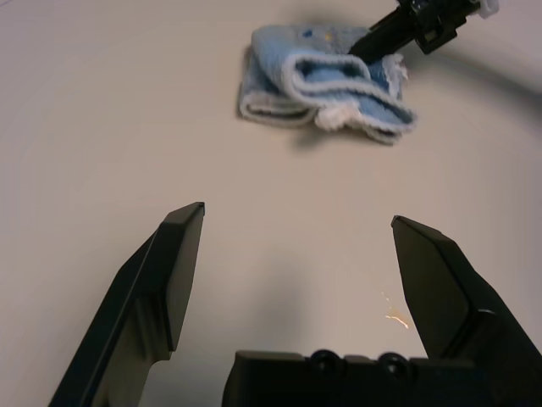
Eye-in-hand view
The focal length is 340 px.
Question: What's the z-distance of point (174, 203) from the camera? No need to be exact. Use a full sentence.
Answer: Point (174, 203) lies at roughly 9 in from the camera.

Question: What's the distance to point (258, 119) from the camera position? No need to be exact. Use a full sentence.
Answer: The distance from the camera to point (258, 119) is 11 in.

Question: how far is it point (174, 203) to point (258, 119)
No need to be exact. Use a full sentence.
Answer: The direct distance between point (174, 203) and point (258, 119) works out to 4 in.

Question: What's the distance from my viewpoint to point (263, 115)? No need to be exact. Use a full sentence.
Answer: From the lens, point (263, 115) is about 11 in away.

